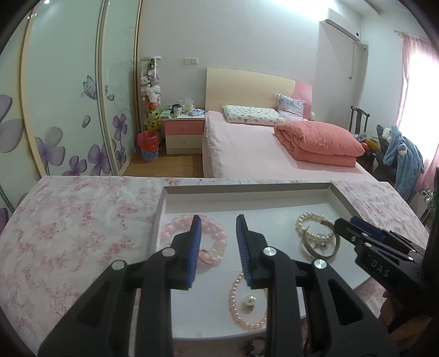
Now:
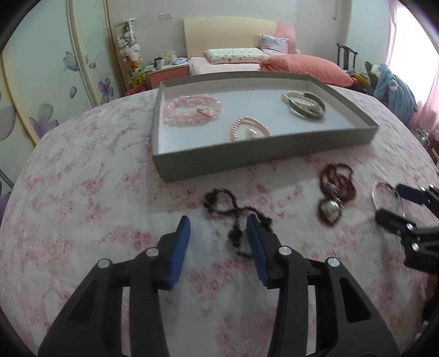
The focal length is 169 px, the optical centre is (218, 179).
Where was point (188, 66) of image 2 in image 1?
[204, 120]
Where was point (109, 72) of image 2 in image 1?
[126, 108]
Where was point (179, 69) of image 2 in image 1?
[195, 121]
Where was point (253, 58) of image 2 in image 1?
[269, 120]
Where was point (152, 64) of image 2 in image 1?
[169, 110]
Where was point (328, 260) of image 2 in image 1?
on the gripper
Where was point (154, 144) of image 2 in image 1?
hidden
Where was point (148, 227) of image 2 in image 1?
out of view
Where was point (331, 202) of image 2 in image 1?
out of view
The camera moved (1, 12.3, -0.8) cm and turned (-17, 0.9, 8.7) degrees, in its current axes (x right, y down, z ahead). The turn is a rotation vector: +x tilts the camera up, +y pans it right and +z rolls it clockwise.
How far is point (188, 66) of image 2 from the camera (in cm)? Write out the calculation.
In image 1: (204, 120)
Lens distortion: too large to triangulate
Depth by eye ≈ 148.4 cm
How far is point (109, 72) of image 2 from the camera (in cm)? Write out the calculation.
In image 1: (126, 108)
Lens distortion: too large to triangulate
Depth by eye ≈ 125.8 cm
